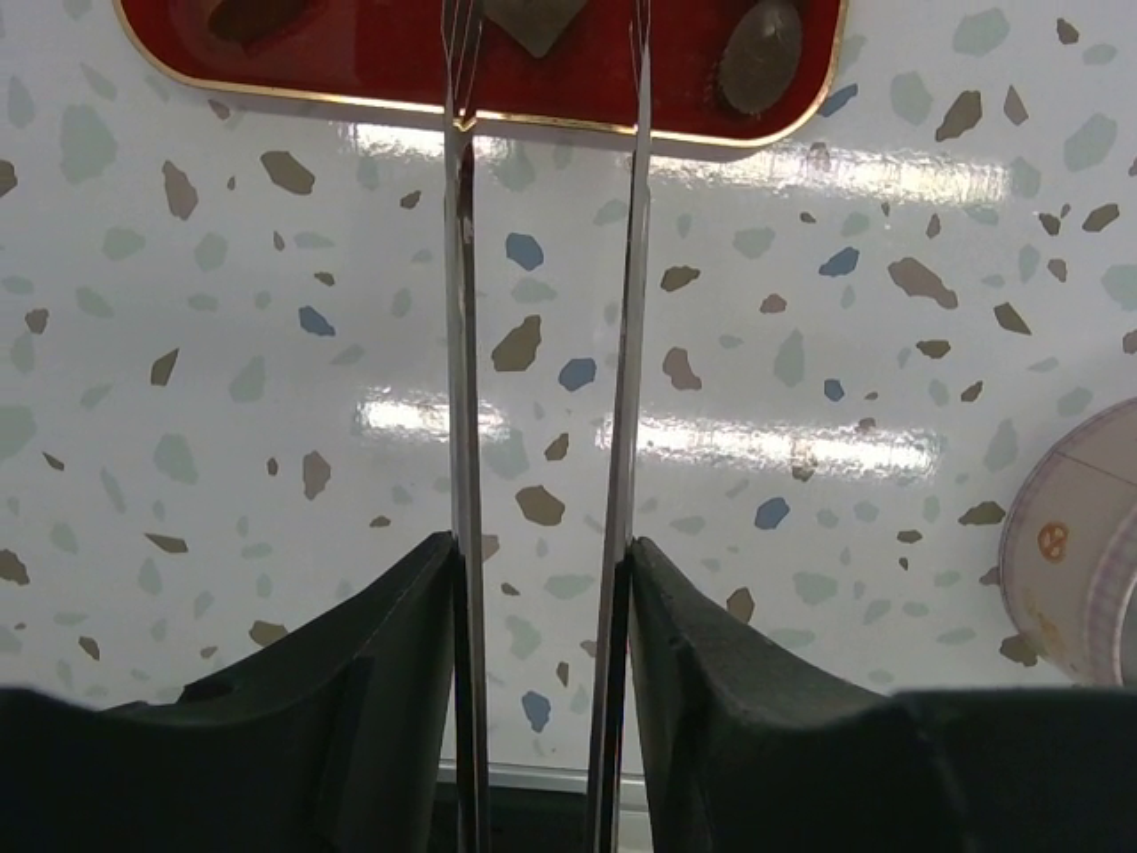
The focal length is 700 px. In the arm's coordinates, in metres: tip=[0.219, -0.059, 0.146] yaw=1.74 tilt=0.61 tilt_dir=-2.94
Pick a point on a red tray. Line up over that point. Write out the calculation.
Red tray: pixel (352, 52)
Where the gripper would land: (563, 416)
Gap right in the image ≈ -0.075 m
Gap up in the image ≈ 0.132 m
Image right, in the arm's axes = (cos(yaw), sin(yaw)) = (cos(1.74), sin(1.74)) = (-0.168, 0.986)
Image up, in the arm's axes = (-sin(yaw), cos(yaw)) = (-0.986, -0.168)
Move = gap right * image right + gap up * image up = -0.075 * (-0.168, 0.986) + 0.132 * (-0.986, -0.168) = (-0.118, -0.096) m
New position = tip + move = (0.219, -0.059) + (-0.118, -0.096) = (0.101, -0.155) m
Distance to move = sqrt((-0.118)^2 + (-0.096)^2) = 0.152 m
Lined up before moving (within 0.02 m)? 0.152 >= 0.02, so no
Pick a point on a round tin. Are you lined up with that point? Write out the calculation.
Round tin: pixel (1068, 551)
Where the gripper would land: (563, 416)
Gap right in the image ≈ 0.188 m
Gap up in the image ≈ -0.043 m
Image right, in the arm's axes = (cos(yaw), sin(yaw)) = (cos(1.74), sin(1.74)) = (-0.168, 0.986)
Image up, in the arm's axes = (-sin(yaw), cos(yaw)) = (-0.986, -0.168)
Move = gap right * image right + gap up * image up = 0.188 * (-0.168, 0.986) + (-0.043) * (-0.986, -0.168) = (0.011, 0.193) m
New position = tip + move = (0.219, -0.059) + (0.011, 0.193) = (0.230, 0.134) m
Distance to move = sqrt(0.011^2 + 0.193^2) = 0.193 m
Lined up (within 0.02 m)? 0.193 >= 0.02, so no
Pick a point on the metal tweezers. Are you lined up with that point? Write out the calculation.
Metal tweezers: pixel (464, 61)
Where the gripper would land: (563, 416)
Gap right in the image ≈ -0.035 m
Gap up in the image ≈ 0.129 m
Image right, in the arm's axes = (cos(yaw), sin(yaw)) = (cos(1.74), sin(1.74)) = (-0.168, 0.986)
Image up, in the arm's axes = (-sin(yaw), cos(yaw)) = (-0.986, -0.168)
Move = gap right * image right + gap up * image up = -0.035 * (-0.168, 0.986) + 0.129 * (-0.986, -0.168) = (-0.121, -0.056) m
New position = tip + move = (0.219, -0.059) + (-0.121, -0.056) = (0.098, -0.115) m
Distance to move = sqrt((-0.121)^2 + (-0.056)^2) = 0.133 m
Lined up (within 0.02 m)? 0.133 >= 0.02, so no
